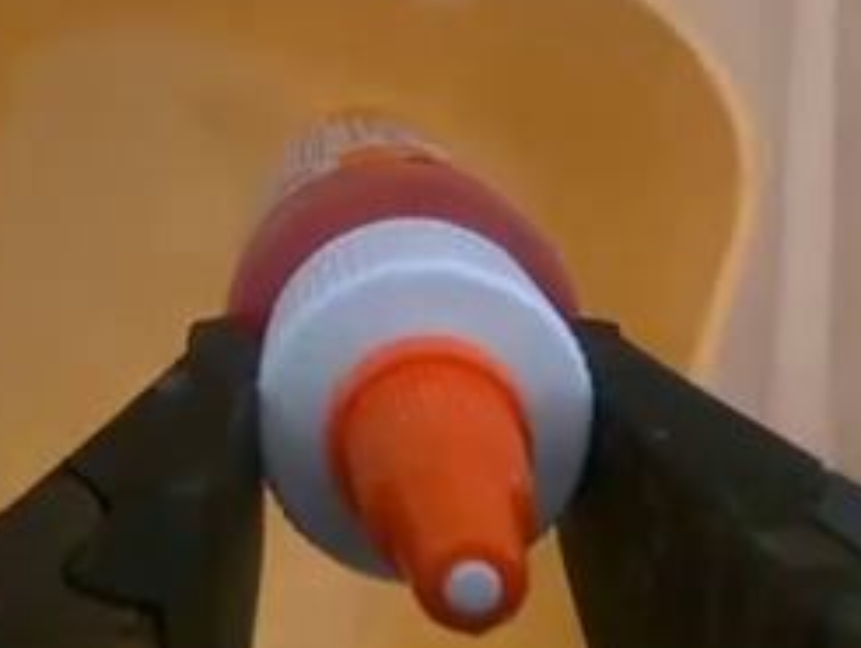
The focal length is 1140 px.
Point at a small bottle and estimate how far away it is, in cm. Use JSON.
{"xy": [428, 390], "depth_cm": 8.4}
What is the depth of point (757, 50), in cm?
25.4
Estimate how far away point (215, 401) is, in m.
0.088
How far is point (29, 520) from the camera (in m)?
0.070
